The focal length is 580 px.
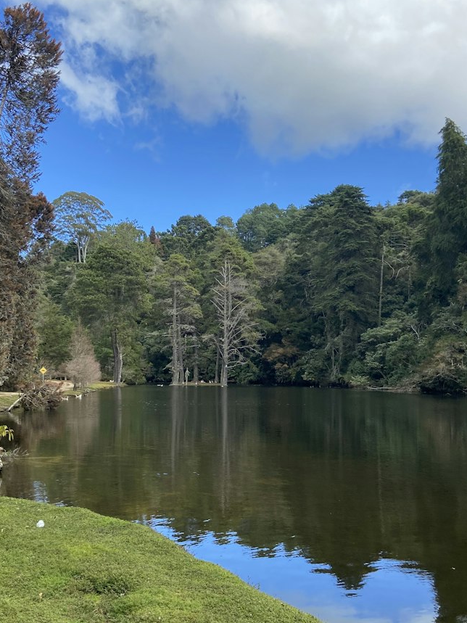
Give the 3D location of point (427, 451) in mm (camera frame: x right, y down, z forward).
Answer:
(6603, 4792, 19558)

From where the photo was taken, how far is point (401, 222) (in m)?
66.4

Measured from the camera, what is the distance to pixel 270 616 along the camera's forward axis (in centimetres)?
566

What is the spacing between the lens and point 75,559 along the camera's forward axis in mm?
6682

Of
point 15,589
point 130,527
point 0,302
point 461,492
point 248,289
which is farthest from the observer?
point 248,289

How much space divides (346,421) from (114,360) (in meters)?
42.3

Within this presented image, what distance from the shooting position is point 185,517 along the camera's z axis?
36.9 ft

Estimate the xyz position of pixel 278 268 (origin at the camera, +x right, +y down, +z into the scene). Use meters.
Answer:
(5.83, -5.41, 76.02)

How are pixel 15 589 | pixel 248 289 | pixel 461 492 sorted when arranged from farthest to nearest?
pixel 248 289 → pixel 461 492 → pixel 15 589

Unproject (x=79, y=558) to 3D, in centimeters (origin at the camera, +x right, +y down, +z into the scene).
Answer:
(-189, 303, 676)

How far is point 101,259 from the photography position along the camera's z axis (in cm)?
6359

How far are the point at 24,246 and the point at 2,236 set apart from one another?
3.55 metres

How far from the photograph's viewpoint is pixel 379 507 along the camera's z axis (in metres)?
12.2

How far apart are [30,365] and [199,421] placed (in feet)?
29.3

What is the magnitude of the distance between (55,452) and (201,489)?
6.93 metres

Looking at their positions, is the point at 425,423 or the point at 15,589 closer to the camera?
the point at 15,589

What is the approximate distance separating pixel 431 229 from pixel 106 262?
33.5m

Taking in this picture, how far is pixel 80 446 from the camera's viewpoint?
19808mm

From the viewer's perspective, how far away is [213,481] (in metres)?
14.7

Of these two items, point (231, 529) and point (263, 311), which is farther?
point (263, 311)

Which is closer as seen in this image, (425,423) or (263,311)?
(425,423)

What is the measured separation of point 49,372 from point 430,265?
3698 centimetres

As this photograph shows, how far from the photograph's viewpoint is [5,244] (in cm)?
2123
